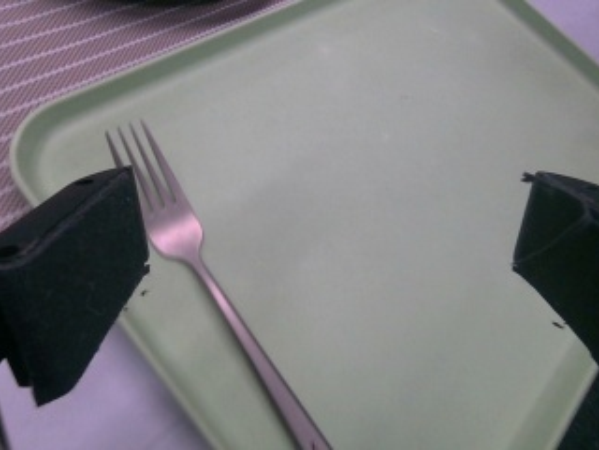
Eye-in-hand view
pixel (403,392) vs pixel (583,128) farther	pixel (583,128)
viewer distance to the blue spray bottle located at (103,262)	no blue spray bottle in view
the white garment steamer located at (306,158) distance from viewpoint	can't see any white garment steamer
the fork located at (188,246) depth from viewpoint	18.7 centimetres
